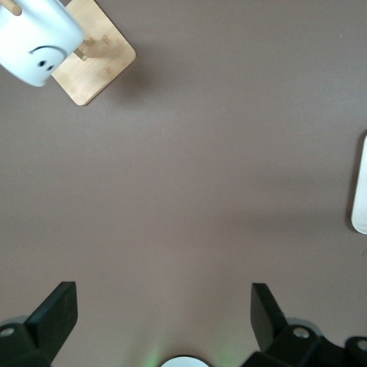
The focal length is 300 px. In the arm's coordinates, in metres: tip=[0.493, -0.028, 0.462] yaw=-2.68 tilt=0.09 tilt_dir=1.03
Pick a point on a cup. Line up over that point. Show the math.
Cup: at (24, 39)
Spot straight below the gripper: (194, 186)
Offset right in the image ≈ -0.168 m
Offset up in the image ≈ 0.200 m
Image right, in the arm's axes = (cos(yaw), sin(yaw)) = (cos(-2.68), sin(-2.68)) = (-0.895, -0.445)
Image up, in the arm's axes = (-sin(yaw), cos(yaw)) = (0.445, -0.895)
Move = offset right × image right + offset up × image up = -0.168 × (-0.895, -0.445) + 0.200 × (0.445, -0.895) = (0.239, -0.104) m
Goal = tip + move = (0.493, -0.028) + (0.239, -0.104) = (0.732, -0.132) m
Distance to move = √(0.239² + (-0.104)²) = 0.261 m
Lined up before the move (within 0.02 m)? 0.261 ≥ 0.02, so no
